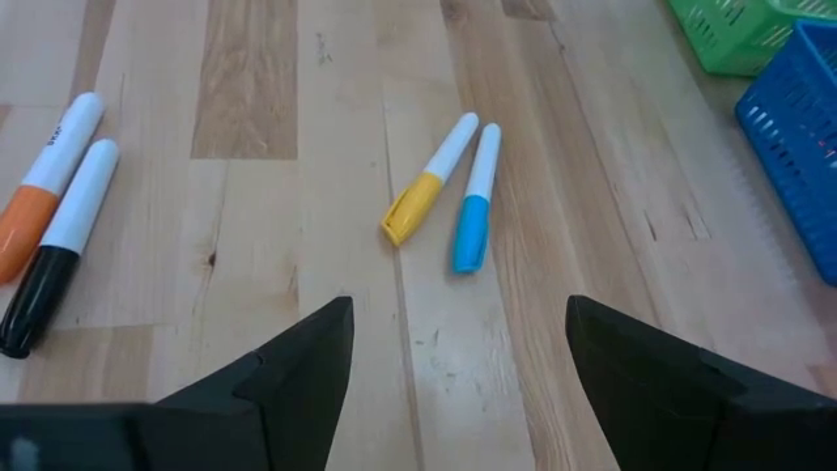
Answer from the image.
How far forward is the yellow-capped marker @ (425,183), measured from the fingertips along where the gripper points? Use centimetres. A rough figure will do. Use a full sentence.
The forward distance from the fingertips along the tool axis to the yellow-capped marker @ (425,183) is 10 centimetres.
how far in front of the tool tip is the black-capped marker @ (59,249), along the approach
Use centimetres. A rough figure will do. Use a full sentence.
Counting only the direction the gripper points, the black-capped marker @ (59,249) is ahead of the jaw tips by 4 centimetres.
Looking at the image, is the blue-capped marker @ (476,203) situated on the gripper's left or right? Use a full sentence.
To line up with the blue-capped marker @ (476,203), the gripper must shift right.
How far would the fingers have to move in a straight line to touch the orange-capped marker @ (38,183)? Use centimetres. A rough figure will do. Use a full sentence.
The orange-capped marker @ (38,183) lies roughly 17 centimetres from the fingertips.
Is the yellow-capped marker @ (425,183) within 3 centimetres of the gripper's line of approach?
Yes.
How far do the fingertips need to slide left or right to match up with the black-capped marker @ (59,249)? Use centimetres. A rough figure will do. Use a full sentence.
In the left-right direction, the black-capped marker @ (59,249) is displaced from the claw by 14 centimetres to the left.
